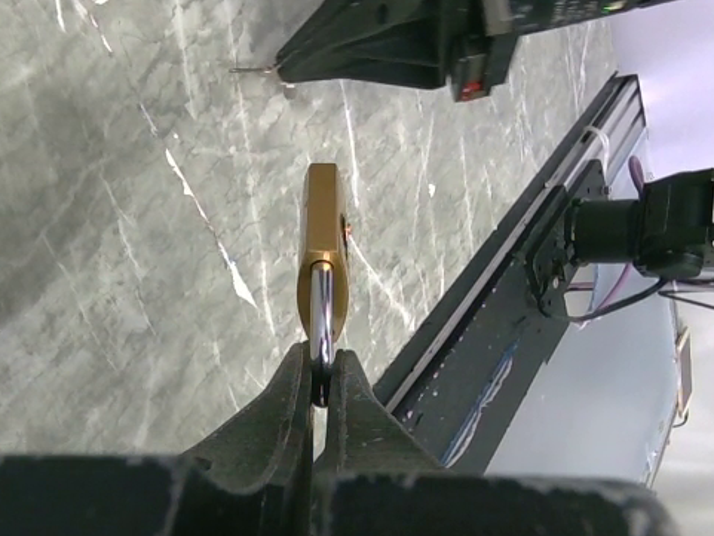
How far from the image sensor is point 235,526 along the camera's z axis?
0.045 meters

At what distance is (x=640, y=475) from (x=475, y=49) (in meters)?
0.804

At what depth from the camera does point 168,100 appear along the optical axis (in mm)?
262

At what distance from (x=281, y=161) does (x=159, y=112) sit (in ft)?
0.237

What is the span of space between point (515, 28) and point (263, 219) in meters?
0.152

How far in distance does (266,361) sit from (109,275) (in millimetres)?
97

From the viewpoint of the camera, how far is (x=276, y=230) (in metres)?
0.310

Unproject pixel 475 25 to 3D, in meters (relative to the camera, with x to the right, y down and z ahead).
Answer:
(0.046, -0.094, 0.229)

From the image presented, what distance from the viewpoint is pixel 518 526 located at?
0.032 m

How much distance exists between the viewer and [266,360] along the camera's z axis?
1.005 ft

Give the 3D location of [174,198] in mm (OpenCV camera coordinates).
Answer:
(-83, -32, 265)

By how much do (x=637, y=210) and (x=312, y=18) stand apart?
39.6cm

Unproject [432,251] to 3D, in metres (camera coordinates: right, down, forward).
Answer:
(0.054, -0.011, 0.420)

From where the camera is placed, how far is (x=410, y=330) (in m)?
0.402

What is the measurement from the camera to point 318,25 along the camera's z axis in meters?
0.258

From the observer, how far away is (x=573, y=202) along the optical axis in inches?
22.88

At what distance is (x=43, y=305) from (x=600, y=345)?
61.9 cm

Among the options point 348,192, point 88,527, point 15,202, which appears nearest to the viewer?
point 88,527

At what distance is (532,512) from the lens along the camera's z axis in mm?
32

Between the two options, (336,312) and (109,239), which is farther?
(109,239)

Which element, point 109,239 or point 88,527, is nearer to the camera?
point 88,527

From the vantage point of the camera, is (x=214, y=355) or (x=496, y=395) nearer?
(x=214, y=355)

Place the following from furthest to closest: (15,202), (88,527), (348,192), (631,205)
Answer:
(631,205)
(348,192)
(15,202)
(88,527)
